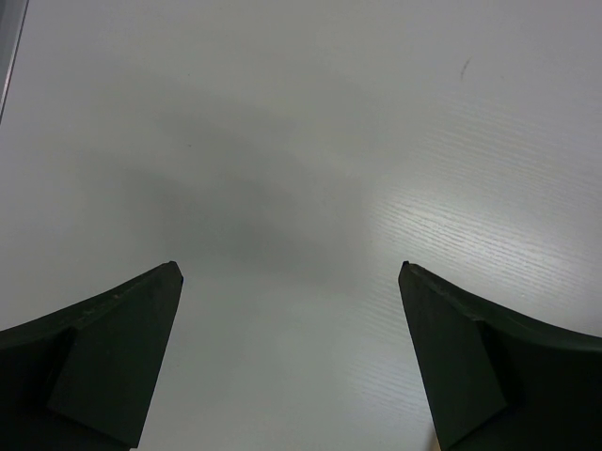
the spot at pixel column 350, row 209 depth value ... 27.9 cm
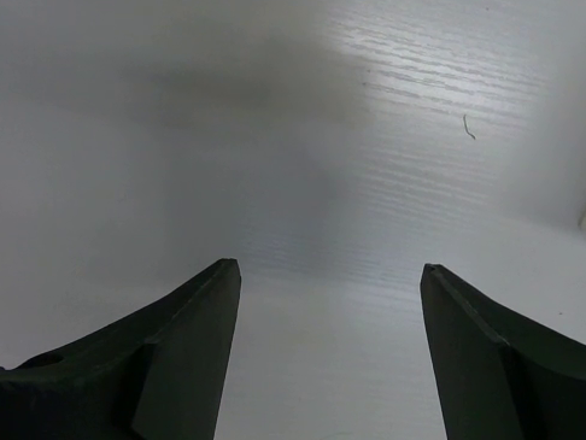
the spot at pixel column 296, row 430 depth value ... 25.5 cm
